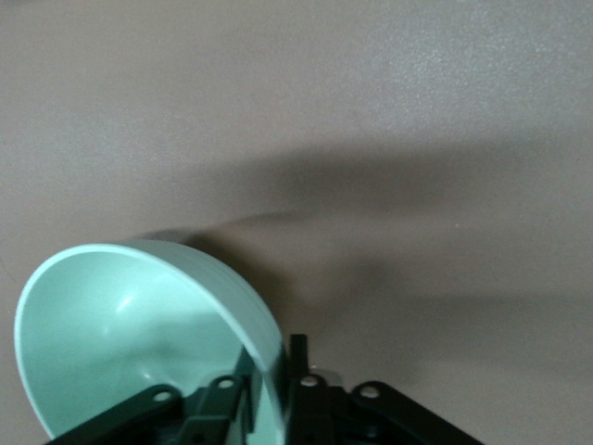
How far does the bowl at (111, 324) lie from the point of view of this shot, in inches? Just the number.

7.4

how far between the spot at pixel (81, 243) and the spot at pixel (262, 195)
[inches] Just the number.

4.8

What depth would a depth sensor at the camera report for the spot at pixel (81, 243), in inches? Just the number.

8.2

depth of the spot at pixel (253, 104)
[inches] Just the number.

6.0

